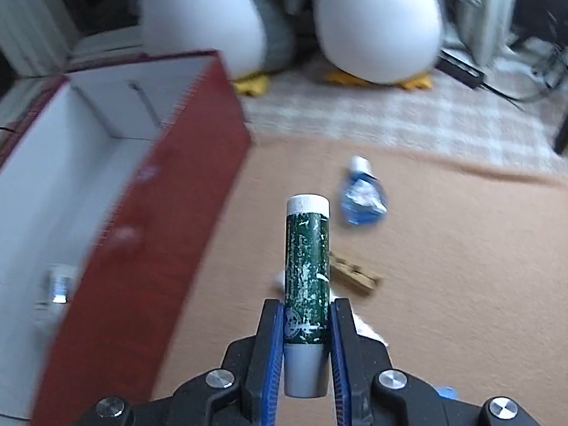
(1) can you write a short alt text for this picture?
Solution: a robot gripper holds a worn tube above a tan surface, with an open box on the left and a small bottle behind.
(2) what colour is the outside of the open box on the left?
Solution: dark red
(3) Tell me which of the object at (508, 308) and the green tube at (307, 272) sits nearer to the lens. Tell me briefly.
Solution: the green tube
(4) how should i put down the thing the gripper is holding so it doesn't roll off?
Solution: lower it gently onto the flat surface and make sure it's steady before opening the jaws.
